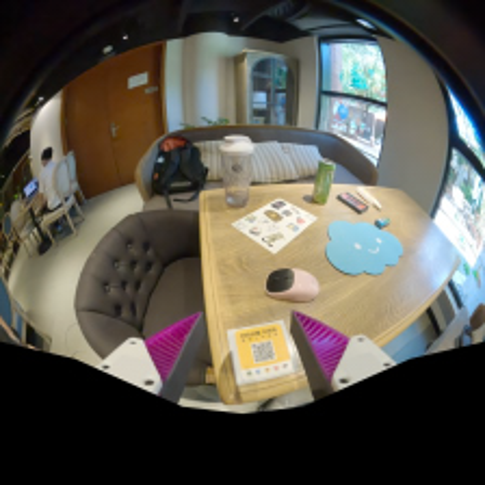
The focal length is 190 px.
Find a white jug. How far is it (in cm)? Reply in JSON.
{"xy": [237, 159], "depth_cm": 46.4}
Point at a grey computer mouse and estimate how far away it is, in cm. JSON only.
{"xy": [291, 282], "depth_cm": 33.9}
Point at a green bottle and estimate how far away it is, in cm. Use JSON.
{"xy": [325, 180], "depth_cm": 55.0}
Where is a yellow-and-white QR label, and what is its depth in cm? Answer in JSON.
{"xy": [260, 347], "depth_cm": 27.8}
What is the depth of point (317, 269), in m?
0.40
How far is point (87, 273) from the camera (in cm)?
41.0
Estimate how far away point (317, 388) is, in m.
0.07
